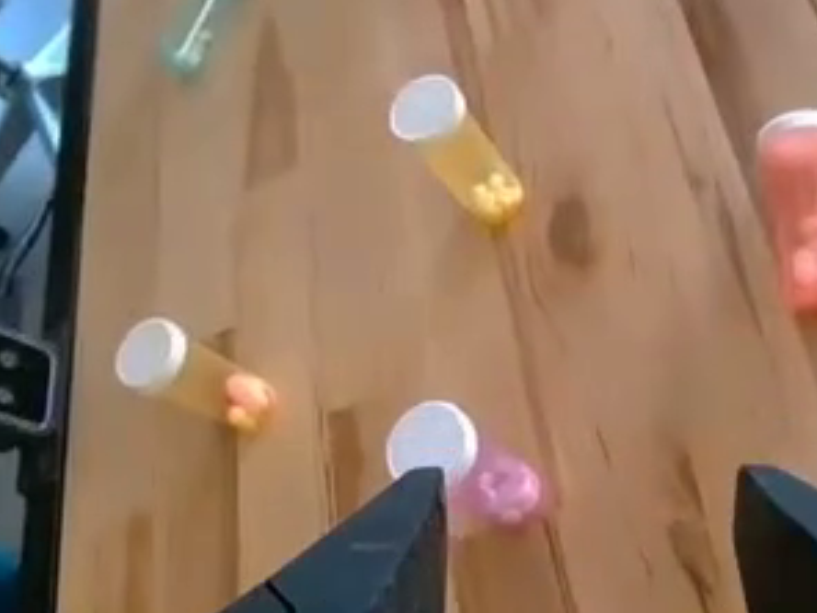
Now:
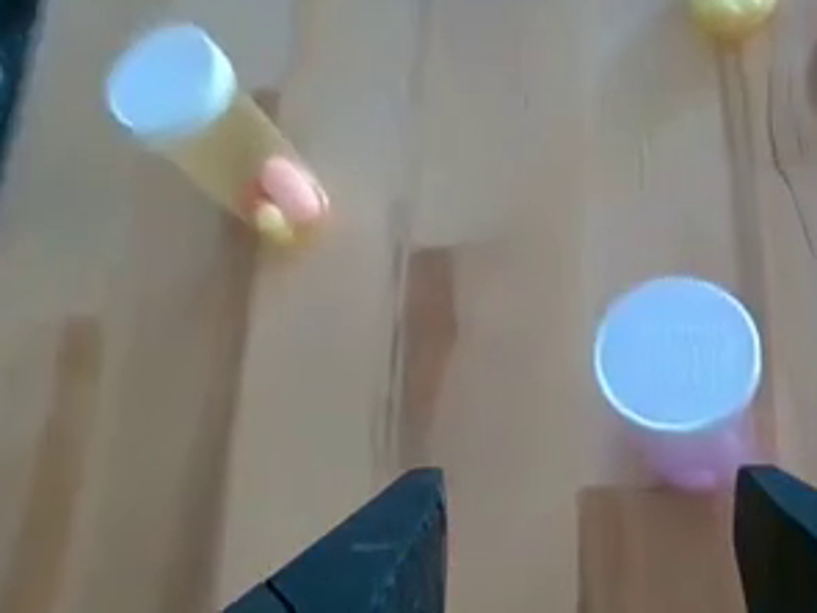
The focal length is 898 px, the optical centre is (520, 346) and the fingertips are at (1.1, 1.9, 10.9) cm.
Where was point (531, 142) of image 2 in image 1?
[390, 323]
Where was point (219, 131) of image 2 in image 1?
[187, 375]
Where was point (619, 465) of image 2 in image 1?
[469, 520]
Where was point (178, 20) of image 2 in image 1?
[151, 310]
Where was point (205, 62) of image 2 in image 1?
[167, 339]
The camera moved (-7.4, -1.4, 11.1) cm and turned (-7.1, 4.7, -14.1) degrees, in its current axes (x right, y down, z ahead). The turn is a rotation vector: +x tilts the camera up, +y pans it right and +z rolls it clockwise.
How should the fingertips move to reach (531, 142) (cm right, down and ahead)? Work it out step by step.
In image 1: (390, 323)
Lens distortion: small
Without the rotation = (390, 323) rotated by (7.1, -4.7, 14.1) degrees = (336, 169)
Parallax in x = 336 − 531 = -195 px
Pixels from centre = 336 − 520 = -184 px
Depth = (focal length × move right − pixels from centre × move ahead) ÷ parallax = (898 × (-7.4) − (-184) × 11.1) ÷ (-195) = (-6645.2 − (-2042.4)) ÷ (-195) = -4602.8 ÷ (-195) = 23.6 cm
Right of the camera = (x − centre x) × depth ÷ focal length = (531 − 520) × 23.6 ÷ 898 = 0.3 cm
Down from the camera = (y − centre y) × depth ÷ focal length = (142 − 346) × 23.6 ÷ 898 = -5.4 cm
From the fingertips = (right, down, depth) − fingertips = (0.3, -5.4, 23.6) − (1.1, 1.9, 10.9) = (-0.8, -7.3, 12.7) cm
Between the fingers? no
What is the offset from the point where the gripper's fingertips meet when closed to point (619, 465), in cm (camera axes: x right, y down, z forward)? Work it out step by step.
In image 1: (469, 520)
Lens distortion: small
Without the rotation = (469, 520) rotated by (7.1, -4.7, 14.1) degrees = (369, 382)
Parallax in x = 369 − 619 = -250 px
Pixels from centre = 369 − 520 = -151 px
Depth = (focal length × move right − pixels from centre × move ahead) ÷ parallax = (898 × (-7.4) − (-151) × 11.1) ÷ (-250) = (-6645.2 − (-1676.1)) ÷ (-250) = -4969.1 ÷ (-250) = 19.9 cm
Right of the camera = (x − centre x) × depth ÷ focal length = (619 − 520) × 19.9 ÷ 898 = 2.2 cm
Down from the camera = (y − centre y) × depth ÷ focal length = (465 − 346) × 19.9 ÷ 898 = 2.6 cm
From the fingertips = (right, down, depth) − fingertips = (2.2, 2.6, 19.9) − (1.1, 1.9, 10.9) = (1.1, 0.7, 9.0) cm
Between the fingers? no
